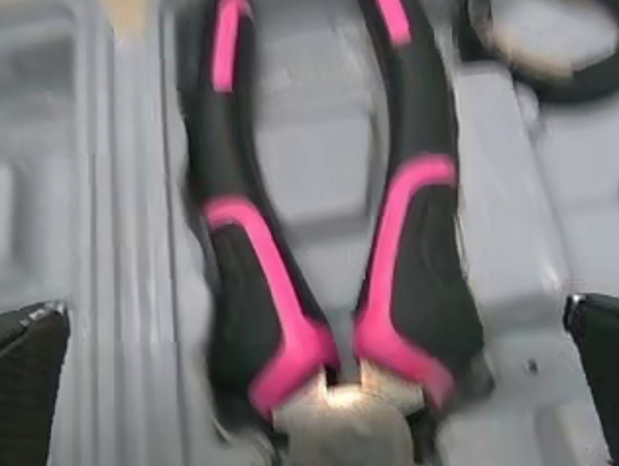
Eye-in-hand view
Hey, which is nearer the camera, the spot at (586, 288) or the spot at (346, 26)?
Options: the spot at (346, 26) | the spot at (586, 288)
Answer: the spot at (586, 288)
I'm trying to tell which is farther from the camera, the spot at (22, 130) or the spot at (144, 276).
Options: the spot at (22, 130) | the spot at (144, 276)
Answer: the spot at (22, 130)
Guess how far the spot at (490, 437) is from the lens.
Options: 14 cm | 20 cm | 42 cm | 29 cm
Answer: 14 cm
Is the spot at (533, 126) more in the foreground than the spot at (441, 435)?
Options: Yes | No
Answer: No
